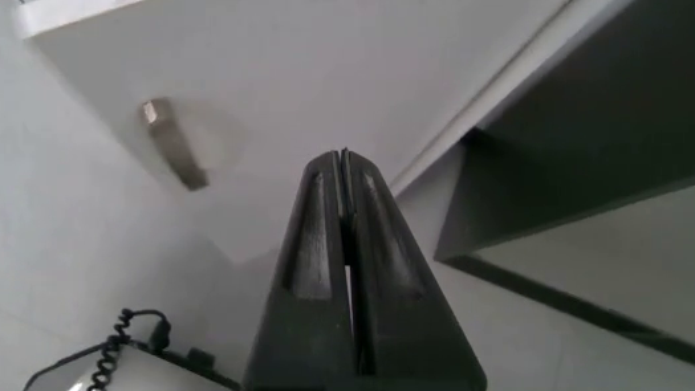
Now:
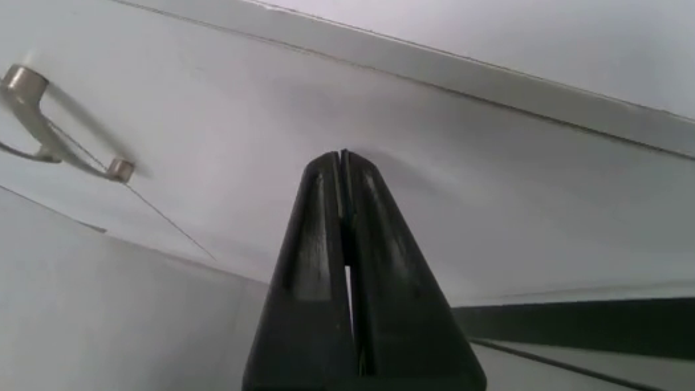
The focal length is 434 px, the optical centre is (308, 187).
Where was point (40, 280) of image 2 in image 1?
[69, 165]
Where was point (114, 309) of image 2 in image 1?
[133, 198]
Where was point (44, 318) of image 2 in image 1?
[69, 199]
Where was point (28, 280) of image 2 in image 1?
[58, 163]
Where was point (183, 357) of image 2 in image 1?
[191, 248]
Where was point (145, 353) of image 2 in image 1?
[157, 240]
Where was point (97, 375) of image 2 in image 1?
[111, 255]
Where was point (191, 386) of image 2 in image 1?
[196, 275]
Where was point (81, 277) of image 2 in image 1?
[106, 167]
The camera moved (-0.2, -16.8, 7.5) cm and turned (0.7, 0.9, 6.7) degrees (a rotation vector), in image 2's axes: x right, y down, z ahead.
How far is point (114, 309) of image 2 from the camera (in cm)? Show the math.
In image 1: (133, 198)
Lens distortion: small
With the camera's turn undone = (133, 198) rotated by (-0.7, -0.9, -6.7) degrees = (128, 224)
Shift in y = 224 - 309 = -85 px
Pixels from centre = 224 - 187 = 37 px
Depth = (focal length × move down - pixels from centre × move ahead) / shift = (434 × (-16.8) - 37 × 7.5) / (-85) = (-7291.2 - 277.5) / (-85) = -7568.7 / (-85) = 89.0 cm
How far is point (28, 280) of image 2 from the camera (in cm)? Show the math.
In image 1: (58, 163)
Lens distortion: small
With the camera's turn undone = (58, 163) rotated by (-0.7, -0.9, -6.7) degrees = (48, 198)
Shift in y = 198 - 280 = -82 px
Pixels from centre = 198 - 187 = 11 px
Depth = (focal length × move down - pixels from centre × move ahead) / shift = (434 × (-16.8) - 11 × 7.5) / (-82) = (-7291.2 - 82.5) / (-82) = -7373.7 / (-82) = 89.9 cm
